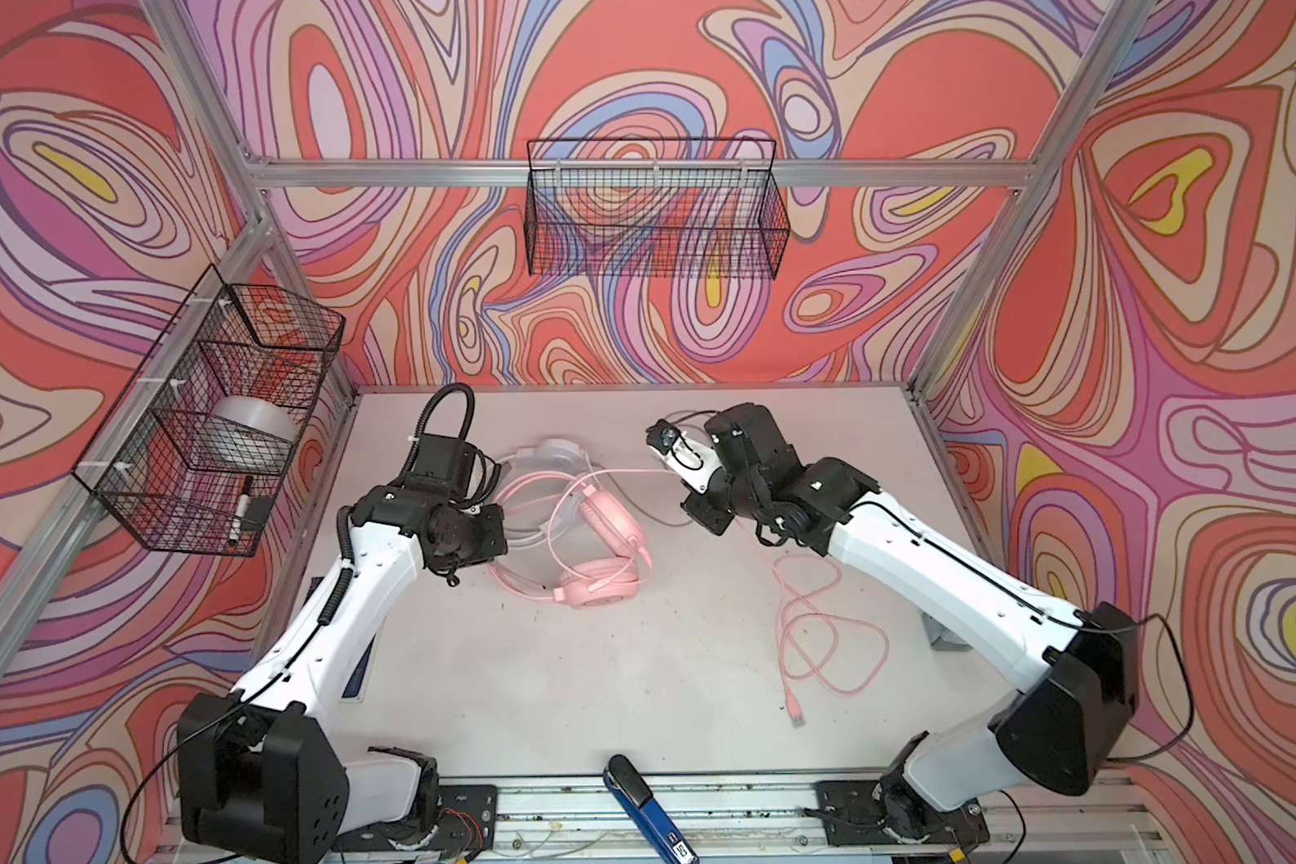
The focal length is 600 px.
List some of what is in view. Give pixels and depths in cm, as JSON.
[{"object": "white tape roll", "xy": [237, 431], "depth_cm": 71.1}, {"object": "blue black stapler", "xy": [670, 841], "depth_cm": 69.3}]
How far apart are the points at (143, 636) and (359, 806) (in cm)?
39.6
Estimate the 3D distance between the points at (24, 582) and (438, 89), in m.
0.764
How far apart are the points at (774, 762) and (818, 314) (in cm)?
79.3
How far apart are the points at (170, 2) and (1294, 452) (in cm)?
134.8
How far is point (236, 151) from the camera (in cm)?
87.5
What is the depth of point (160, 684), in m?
0.742
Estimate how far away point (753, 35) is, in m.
0.820
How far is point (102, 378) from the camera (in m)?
0.659
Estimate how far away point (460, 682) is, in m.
0.859
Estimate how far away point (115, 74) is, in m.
0.695
